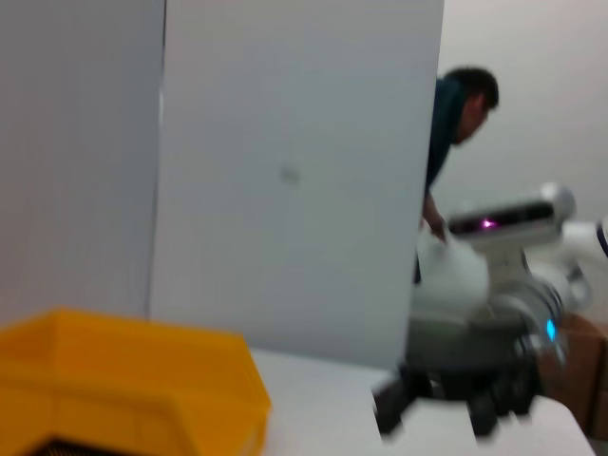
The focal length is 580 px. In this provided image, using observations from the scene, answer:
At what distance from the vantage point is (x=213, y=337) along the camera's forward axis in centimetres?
50.4

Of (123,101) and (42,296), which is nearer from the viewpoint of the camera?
(42,296)

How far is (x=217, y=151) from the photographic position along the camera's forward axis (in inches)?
33.51

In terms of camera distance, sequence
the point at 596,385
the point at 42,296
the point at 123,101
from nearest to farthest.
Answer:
1. the point at 42,296
2. the point at 123,101
3. the point at 596,385

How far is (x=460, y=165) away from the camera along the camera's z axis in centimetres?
237.3

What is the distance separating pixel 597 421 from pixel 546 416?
181.7 centimetres

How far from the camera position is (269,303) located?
0.88 m

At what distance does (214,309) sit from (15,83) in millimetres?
442

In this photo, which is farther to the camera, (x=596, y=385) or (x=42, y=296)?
(x=596, y=385)

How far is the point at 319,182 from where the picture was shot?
850 mm

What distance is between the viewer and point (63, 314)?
1.744ft

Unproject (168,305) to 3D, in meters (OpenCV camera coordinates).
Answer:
(-0.198, 0.115, 0.891)

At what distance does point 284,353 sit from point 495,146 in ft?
5.97

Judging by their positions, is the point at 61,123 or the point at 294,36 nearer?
the point at 61,123

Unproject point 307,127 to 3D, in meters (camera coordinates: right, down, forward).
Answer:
(0.014, -0.149, 0.838)

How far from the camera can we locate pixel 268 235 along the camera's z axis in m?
0.87

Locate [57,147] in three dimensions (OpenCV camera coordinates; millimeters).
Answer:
(-260, -90, 633)

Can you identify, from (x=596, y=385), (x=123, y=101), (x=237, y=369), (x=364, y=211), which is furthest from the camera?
(x=596, y=385)

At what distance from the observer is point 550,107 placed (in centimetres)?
230.8

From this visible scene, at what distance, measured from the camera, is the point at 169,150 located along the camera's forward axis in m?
0.85

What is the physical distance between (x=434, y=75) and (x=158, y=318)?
0.55 m

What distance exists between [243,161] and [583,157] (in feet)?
6.36

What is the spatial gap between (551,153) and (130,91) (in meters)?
2.00
